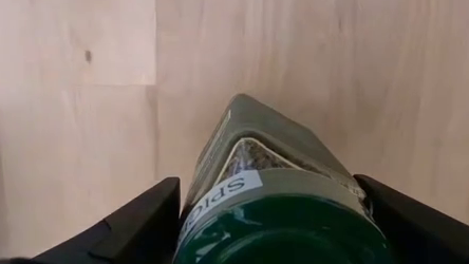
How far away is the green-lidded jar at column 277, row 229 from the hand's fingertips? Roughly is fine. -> 5 cm
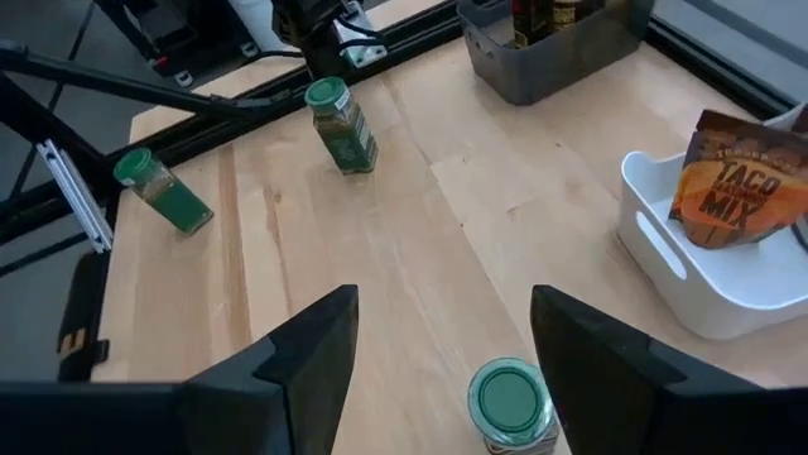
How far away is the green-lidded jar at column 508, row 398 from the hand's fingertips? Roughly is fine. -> 14 cm
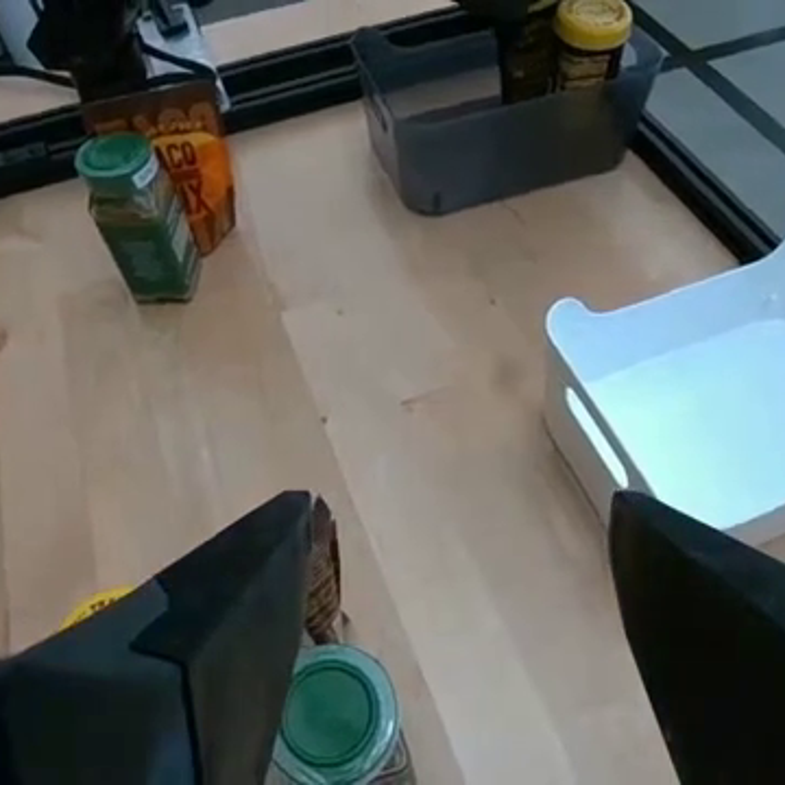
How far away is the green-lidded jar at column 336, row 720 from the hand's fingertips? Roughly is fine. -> 15 cm
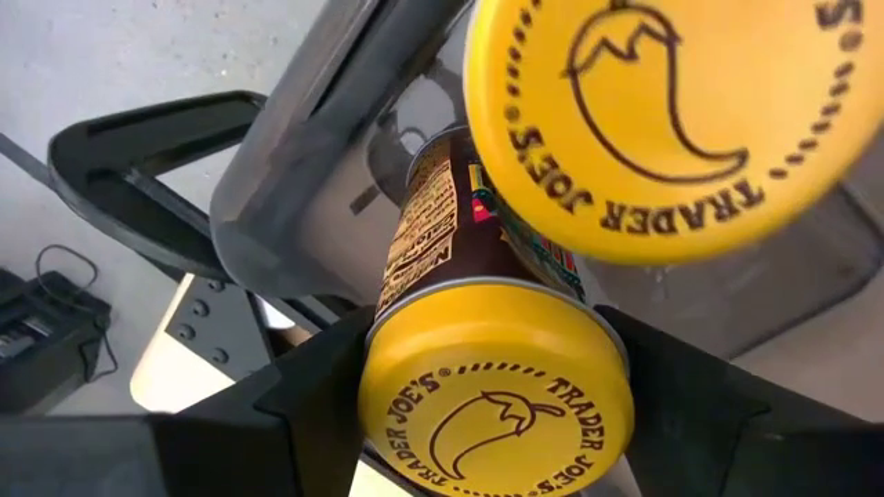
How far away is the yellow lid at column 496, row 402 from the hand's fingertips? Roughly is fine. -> 4 cm
